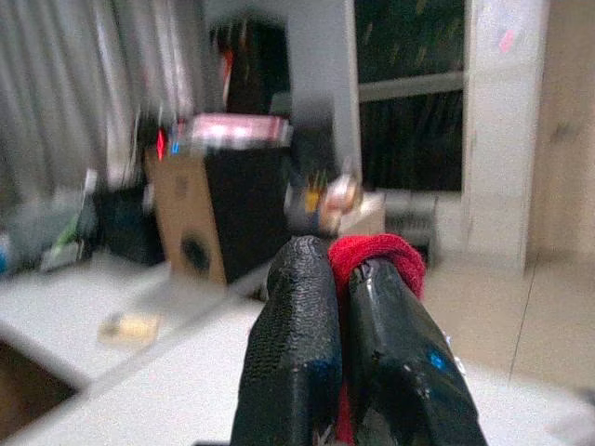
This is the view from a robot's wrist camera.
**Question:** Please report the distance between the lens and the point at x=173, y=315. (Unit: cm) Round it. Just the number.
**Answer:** 89

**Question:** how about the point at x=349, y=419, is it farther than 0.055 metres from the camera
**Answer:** Yes.

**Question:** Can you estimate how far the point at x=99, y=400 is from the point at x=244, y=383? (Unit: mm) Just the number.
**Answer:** 723

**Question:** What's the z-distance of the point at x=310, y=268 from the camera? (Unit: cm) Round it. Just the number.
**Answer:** 8

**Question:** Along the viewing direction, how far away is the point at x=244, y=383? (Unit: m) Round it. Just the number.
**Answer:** 0.06

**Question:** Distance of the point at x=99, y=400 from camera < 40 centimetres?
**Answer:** No.

